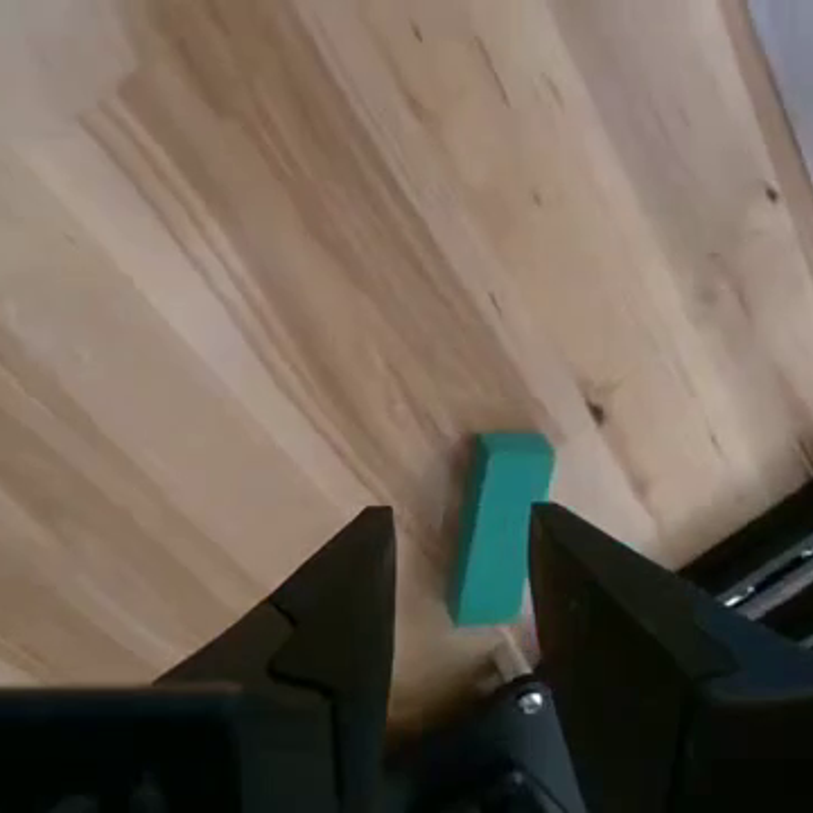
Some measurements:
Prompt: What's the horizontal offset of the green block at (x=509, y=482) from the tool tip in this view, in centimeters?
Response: 2.7 to the right

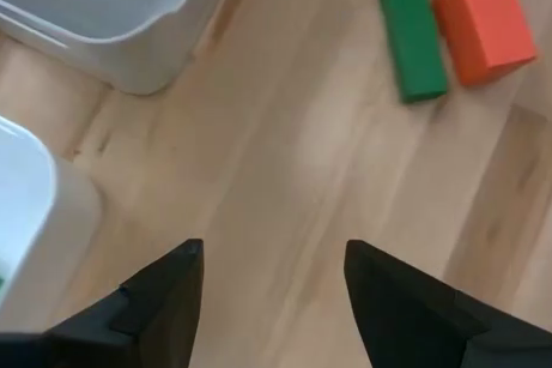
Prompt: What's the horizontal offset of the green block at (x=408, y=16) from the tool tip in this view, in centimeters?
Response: 8.5 to the right

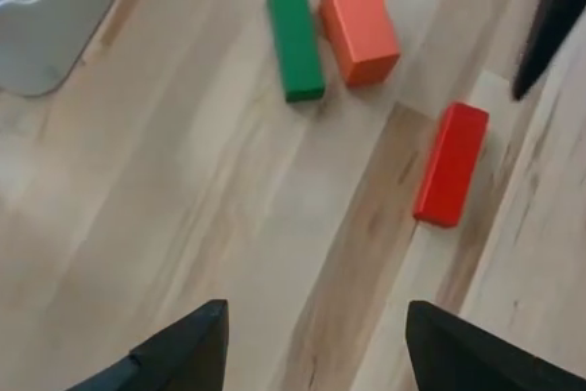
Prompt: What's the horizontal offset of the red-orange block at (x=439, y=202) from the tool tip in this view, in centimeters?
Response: 8.0 to the right

